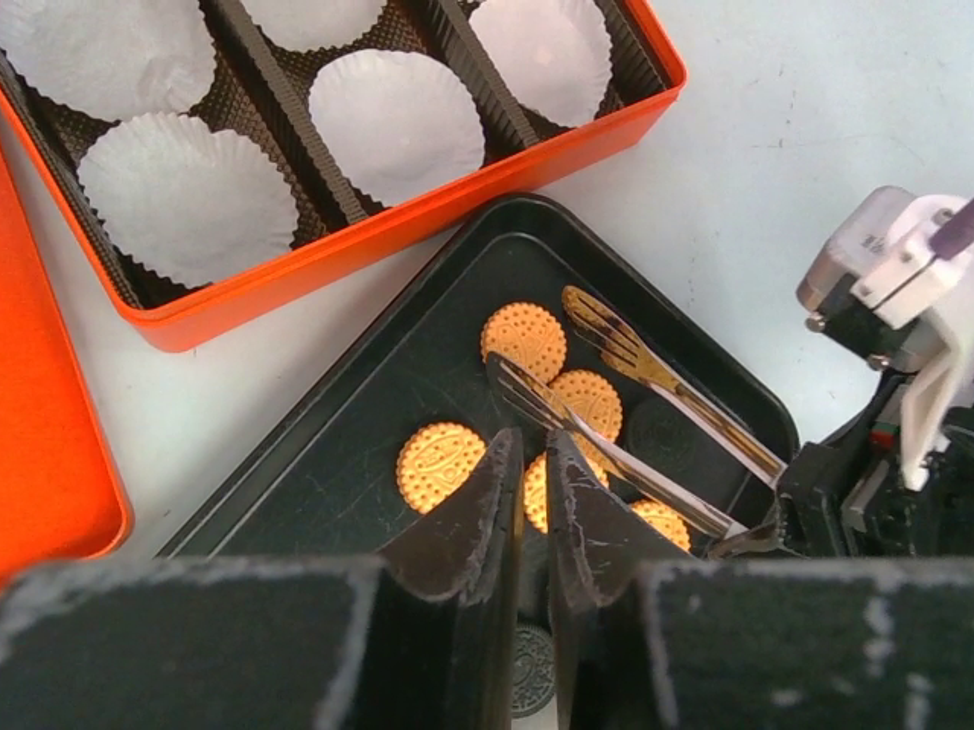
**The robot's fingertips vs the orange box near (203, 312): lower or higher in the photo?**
The robot's fingertips are lower in the photo.

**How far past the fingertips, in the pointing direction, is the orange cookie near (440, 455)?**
The approach-axis offset between the TCP and the orange cookie near (440, 455) is 9.6 cm.

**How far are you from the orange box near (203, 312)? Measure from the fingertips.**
Measured at the fingertips, my distance to the orange box near (203, 312) is 19.8 cm.

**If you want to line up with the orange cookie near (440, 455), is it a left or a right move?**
Relative to the end effector, the orange cookie near (440, 455) falls on the left.

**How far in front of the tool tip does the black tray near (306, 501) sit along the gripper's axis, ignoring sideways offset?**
Projected onto the approach axis, the distance from the fingertips to the black tray near (306, 501) comes to 7.1 cm.

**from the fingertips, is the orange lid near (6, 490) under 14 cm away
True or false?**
false

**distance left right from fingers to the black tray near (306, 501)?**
The left/right gap between the gripper fingers and the black tray near (306, 501) measures 11.2 cm left.

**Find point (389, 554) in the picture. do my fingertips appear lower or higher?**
The fingertips are higher in the picture.

